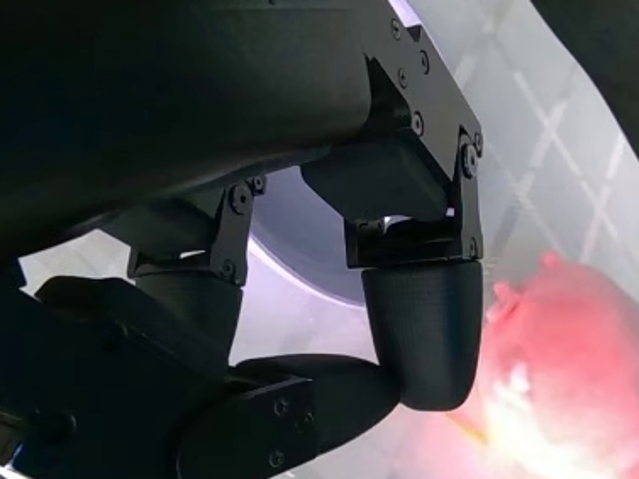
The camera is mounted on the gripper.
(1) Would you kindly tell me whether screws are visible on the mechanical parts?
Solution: Yes, several are visible.
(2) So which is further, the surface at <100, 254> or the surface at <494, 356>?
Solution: the surface at <494, 356>
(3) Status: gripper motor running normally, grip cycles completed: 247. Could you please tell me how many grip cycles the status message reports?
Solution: 247 cycles
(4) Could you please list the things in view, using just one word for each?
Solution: Gripper, plush, bowl, surface
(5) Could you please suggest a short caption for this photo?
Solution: Black robotic fingers near a pink object
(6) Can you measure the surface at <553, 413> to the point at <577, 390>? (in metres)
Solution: 0.017m
